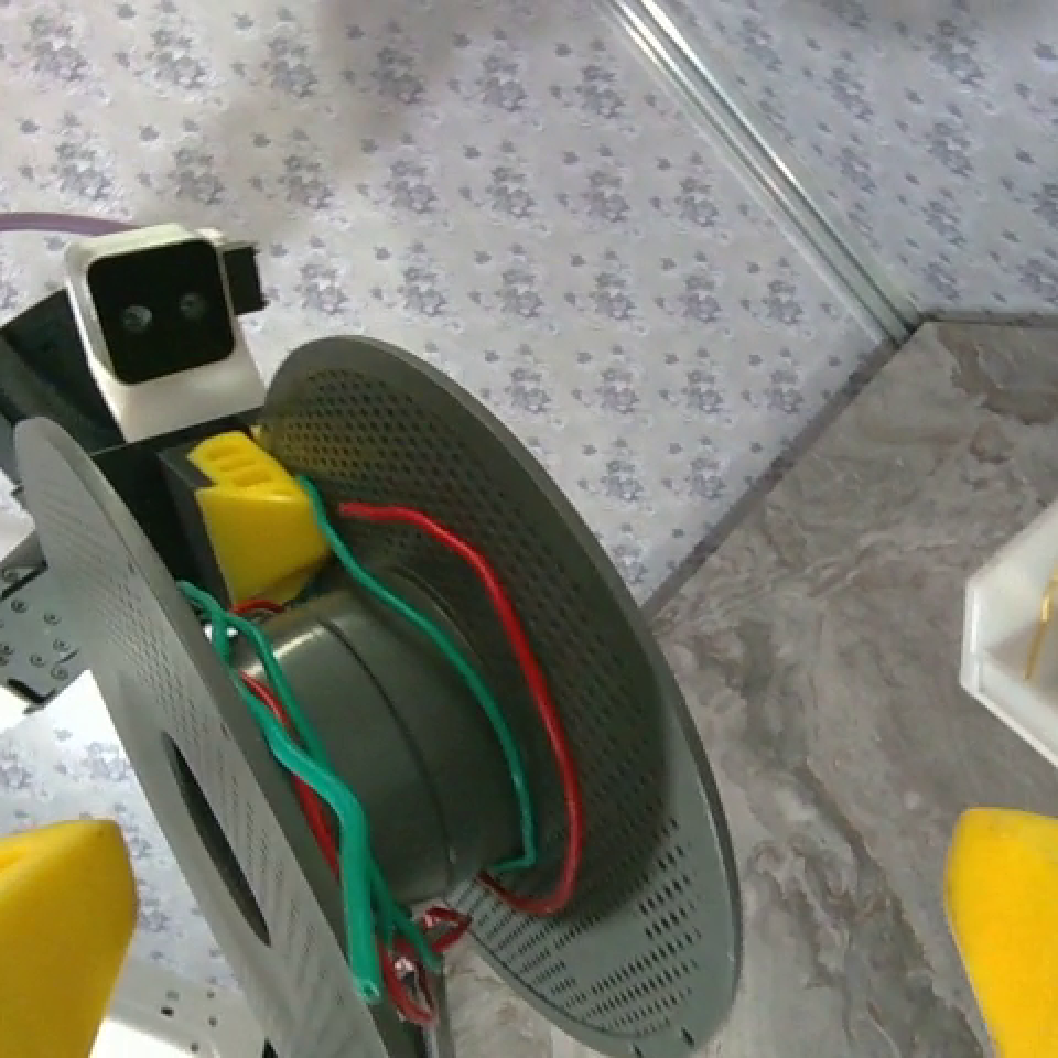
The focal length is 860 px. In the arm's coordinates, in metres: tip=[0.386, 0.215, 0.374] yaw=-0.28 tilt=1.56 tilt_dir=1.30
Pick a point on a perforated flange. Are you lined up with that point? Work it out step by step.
Perforated flange: pixel (633, 970)
Spot straight below the gripper: below the image
Gap right in the image ≈ -0.050 m
Gap up in the image ≈ 0.057 m
Image right, in the arm's axes = (cos(yaw), sin(yaw)) = (cos(-0.28), sin(-0.28)) = (0.961, -0.276)
Image up, in the arm's axes = (-sin(yaw), cos(yaw)) = (0.276, 0.961)
Move = gap right × image right + gap up × image up = -0.050 × (0.961, -0.276) + 0.057 × (0.276, 0.961) = (-0.032, 0.069) m
New position = tip + move = (0.386, 0.215) + (-0.032, 0.069) = (0.354, 0.284) m
Length of the move = √((-0.032)² + 0.069²) = 0.076 m
Lined up (within 0.02 m)? 0.076 ≥ 0.02, so no
